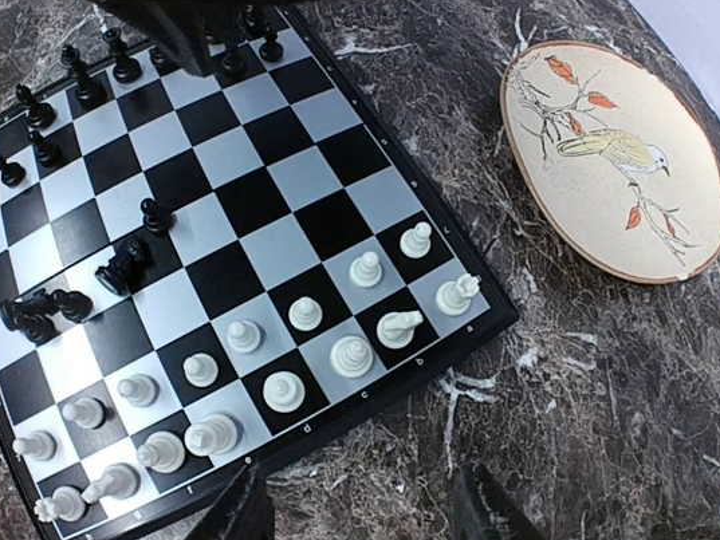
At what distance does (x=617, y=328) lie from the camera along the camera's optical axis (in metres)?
0.257

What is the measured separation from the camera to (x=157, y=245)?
0.733 ft

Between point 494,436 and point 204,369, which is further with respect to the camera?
point 494,436

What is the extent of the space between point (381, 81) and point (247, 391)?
0.216m

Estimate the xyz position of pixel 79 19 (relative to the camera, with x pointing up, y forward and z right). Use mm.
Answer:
(203, 289, -231)

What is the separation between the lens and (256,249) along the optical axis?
0.229m

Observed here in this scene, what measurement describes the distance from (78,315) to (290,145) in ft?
0.485

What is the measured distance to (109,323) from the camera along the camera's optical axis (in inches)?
8.18

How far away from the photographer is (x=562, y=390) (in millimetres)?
241

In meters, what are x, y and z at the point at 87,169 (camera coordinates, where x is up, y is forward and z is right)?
(0.057, 0.232, -0.159)

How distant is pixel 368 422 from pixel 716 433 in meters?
0.248

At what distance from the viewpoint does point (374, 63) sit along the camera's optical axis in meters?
0.299

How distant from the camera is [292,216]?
237 mm

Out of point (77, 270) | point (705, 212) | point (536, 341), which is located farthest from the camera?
point (705, 212)

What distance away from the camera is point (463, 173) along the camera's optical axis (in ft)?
0.911

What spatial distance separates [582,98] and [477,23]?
0.104m

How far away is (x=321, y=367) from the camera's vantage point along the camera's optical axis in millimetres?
214

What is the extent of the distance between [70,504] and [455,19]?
1.342 ft

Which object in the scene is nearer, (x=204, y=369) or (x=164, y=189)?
(x=204, y=369)

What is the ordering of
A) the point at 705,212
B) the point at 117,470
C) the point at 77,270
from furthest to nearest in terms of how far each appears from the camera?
the point at 705,212 → the point at 77,270 → the point at 117,470

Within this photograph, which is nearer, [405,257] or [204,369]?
[204,369]

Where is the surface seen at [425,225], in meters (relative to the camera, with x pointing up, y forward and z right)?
(0.021, 0.219, 0.032)

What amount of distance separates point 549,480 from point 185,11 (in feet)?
0.960
